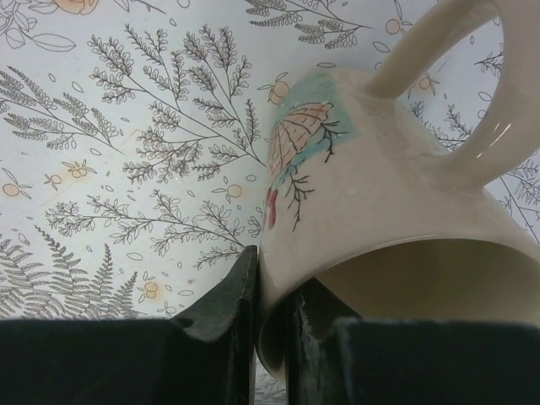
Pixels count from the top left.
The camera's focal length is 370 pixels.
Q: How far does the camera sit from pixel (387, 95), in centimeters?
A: 14.8 centimeters
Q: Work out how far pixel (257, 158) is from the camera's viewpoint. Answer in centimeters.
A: 23.0 centimeters
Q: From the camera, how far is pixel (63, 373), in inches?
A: 1.2 inches
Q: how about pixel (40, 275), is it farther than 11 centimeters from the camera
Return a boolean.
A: true
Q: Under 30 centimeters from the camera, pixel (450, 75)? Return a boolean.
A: true
